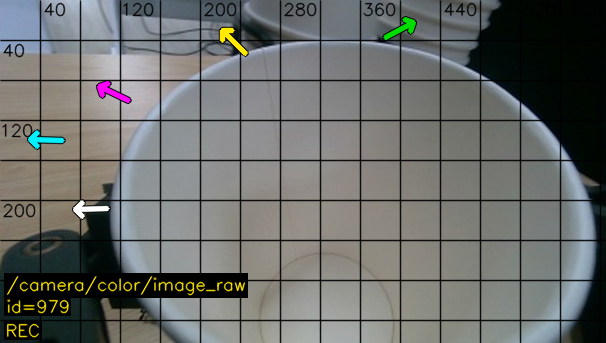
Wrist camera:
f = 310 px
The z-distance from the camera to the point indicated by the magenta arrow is thirty-two centimetres.
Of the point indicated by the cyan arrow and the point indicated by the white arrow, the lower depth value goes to the point indicated by the white arrow.
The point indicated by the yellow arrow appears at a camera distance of two hundred forty centimetres.
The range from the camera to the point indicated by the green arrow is twenty-two centimetres.
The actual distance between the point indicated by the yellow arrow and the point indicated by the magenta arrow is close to two hundred thirty-four centimetres.
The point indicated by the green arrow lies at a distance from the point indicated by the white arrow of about twenty-six centimetres.
